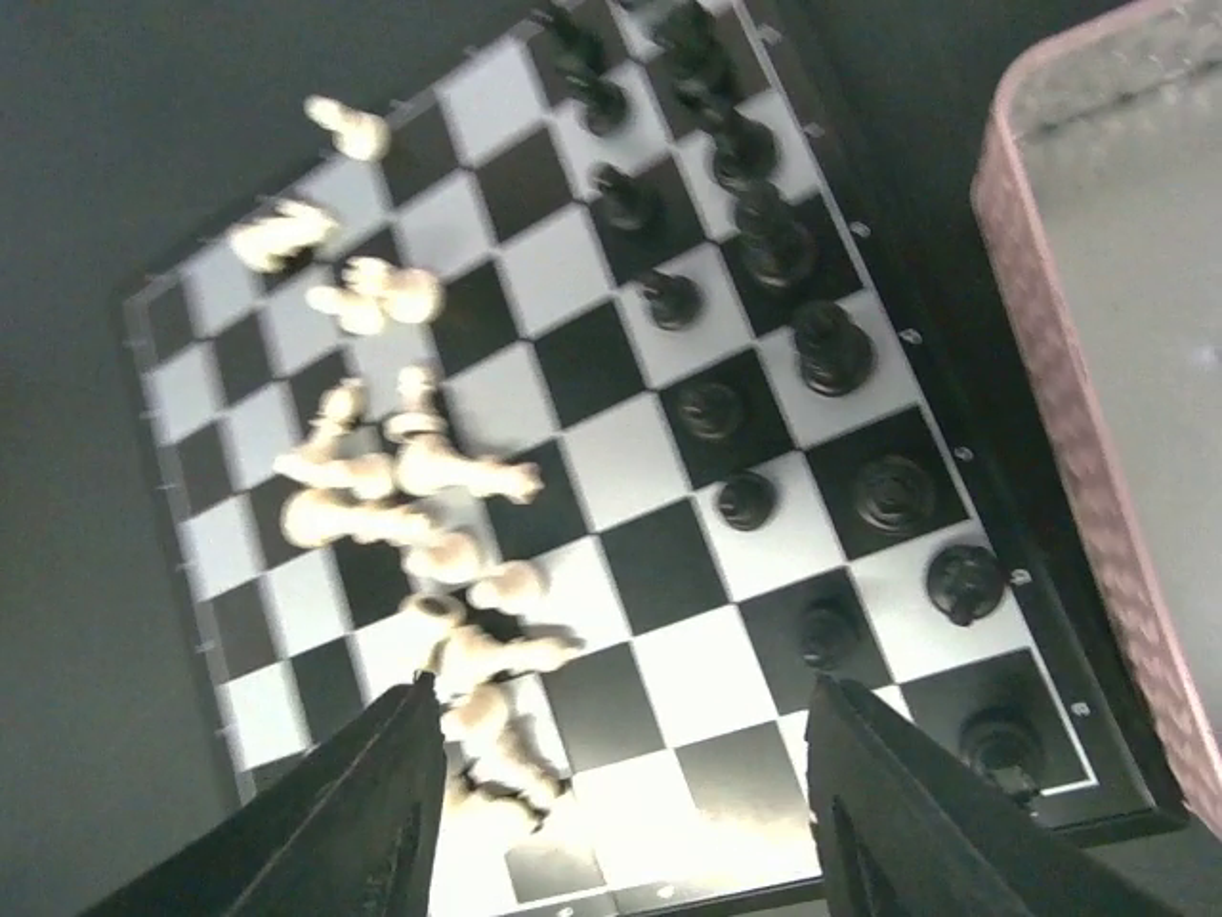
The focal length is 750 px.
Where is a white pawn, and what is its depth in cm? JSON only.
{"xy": [363, 134], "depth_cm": 25.3}
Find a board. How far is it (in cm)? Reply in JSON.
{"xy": [673, 725], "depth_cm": 20.5}
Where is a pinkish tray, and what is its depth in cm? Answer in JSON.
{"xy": [1127, 67], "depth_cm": 16.4}
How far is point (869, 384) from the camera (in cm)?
19.0
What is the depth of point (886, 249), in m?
0.190
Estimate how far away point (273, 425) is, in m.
0.268
